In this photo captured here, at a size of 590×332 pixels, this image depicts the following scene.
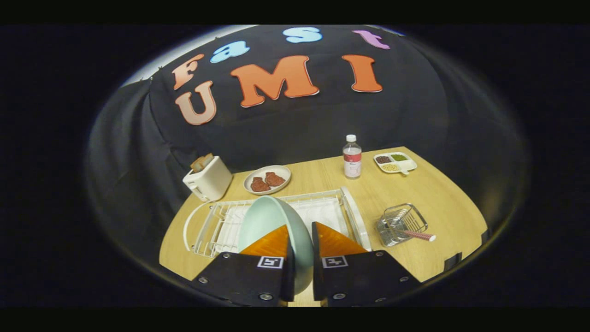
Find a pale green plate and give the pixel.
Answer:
[270,221]

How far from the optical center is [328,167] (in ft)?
2.02

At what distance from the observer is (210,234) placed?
37.4 cm

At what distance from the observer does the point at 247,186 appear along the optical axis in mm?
571

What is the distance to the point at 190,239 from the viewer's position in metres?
0.36

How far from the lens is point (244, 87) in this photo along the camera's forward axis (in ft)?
1.68

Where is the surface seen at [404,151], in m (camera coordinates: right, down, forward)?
(0.510, -0.111, 0.595)

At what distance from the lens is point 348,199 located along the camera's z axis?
11.54 inches

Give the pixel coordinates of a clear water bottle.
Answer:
(352, 157)

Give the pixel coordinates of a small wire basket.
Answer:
(401,223)

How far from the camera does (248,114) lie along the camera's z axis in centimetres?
58.8

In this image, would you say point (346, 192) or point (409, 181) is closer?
point (346, 192)

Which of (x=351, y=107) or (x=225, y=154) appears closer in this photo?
(x=351, y=107)

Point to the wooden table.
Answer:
(442, 198)

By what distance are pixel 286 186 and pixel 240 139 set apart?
34.9 cm

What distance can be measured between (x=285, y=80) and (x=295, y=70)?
64 millimetres

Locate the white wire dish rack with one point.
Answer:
(354,216)

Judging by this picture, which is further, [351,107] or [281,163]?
[281,163]

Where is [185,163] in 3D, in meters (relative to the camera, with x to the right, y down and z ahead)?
(-0.722, -0.067, 0.771)

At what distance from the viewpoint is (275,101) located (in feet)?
1.82

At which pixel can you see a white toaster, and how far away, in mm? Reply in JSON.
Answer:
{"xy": [208, 179], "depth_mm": 492}

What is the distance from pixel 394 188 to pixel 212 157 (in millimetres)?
711

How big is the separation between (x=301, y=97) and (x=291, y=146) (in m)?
0.26
